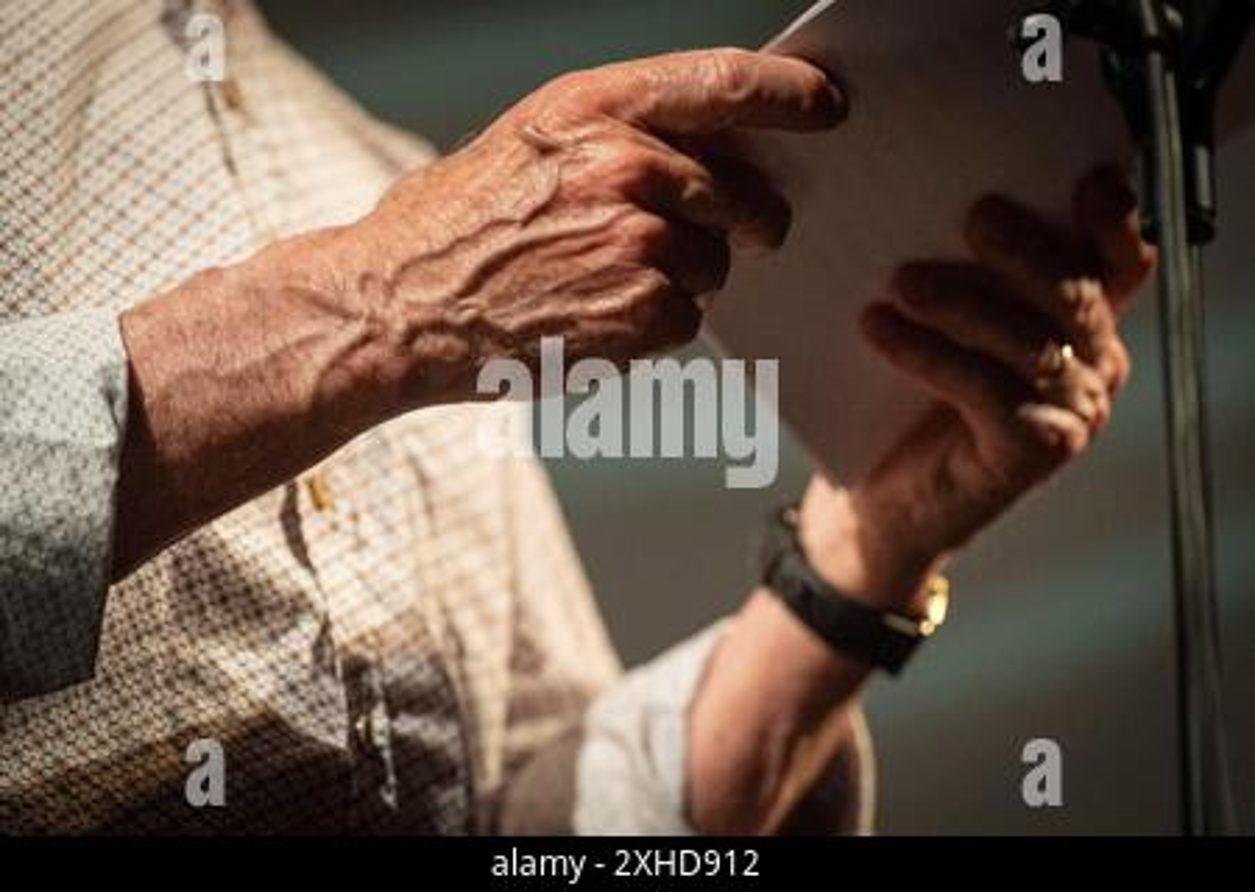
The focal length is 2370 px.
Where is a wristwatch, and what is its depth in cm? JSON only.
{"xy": [840, 609], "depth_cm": 91.4}
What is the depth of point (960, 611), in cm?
111.8
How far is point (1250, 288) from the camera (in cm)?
108.2
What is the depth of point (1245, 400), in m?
1.086
